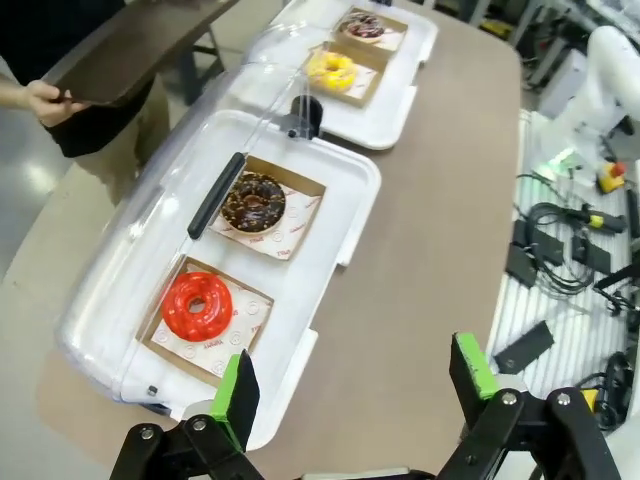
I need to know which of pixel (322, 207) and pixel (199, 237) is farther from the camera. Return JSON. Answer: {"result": "pixel (322, 207)"}
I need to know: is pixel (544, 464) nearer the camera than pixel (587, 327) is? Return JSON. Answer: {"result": true}
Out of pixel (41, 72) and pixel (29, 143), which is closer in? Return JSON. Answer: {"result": "pixel (41, 72)"}
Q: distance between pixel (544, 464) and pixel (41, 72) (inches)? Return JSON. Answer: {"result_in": 32.9}
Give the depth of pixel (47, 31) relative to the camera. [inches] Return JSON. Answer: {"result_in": 17.4}
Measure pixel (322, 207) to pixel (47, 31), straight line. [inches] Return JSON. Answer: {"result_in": 24.1}
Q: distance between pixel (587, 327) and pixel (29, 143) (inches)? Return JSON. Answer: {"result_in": 100.3}
